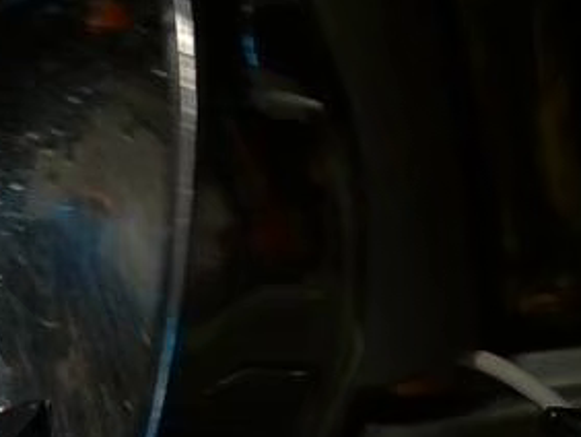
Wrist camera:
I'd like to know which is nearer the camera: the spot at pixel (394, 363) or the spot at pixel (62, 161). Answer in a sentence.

The spot at pixel (62, 161) is closer.

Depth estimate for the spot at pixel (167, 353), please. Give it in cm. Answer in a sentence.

The depth is 8.9 cm.

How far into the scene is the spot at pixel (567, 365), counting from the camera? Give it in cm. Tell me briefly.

Estimated at 44.2 cm.

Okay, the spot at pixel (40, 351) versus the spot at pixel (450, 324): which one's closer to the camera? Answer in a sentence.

The spot at pixel (40, 351) is closer to the camera.

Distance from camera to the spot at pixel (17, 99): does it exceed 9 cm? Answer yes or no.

yes

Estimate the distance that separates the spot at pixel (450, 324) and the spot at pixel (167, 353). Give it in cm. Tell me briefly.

35.4 cm

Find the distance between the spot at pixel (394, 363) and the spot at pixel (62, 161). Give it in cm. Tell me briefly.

29.3 cm or so.

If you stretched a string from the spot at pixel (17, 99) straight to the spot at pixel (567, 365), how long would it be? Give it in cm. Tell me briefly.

Roughly 35.3 cm.

